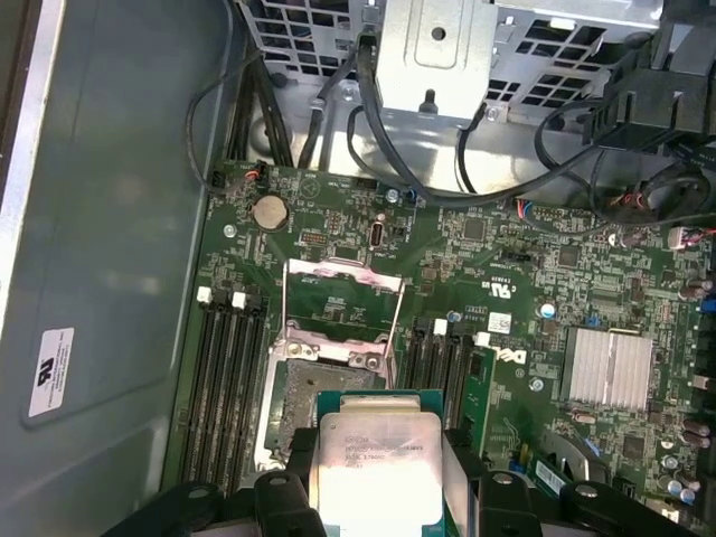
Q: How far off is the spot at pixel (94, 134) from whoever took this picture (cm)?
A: 15.5 cm
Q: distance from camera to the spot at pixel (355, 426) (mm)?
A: 157 mm
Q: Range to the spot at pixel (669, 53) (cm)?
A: 19.5 cm
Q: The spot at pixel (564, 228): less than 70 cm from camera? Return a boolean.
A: true
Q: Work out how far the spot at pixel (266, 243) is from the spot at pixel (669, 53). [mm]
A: 222 mm
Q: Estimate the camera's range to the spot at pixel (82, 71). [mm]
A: 141 mm
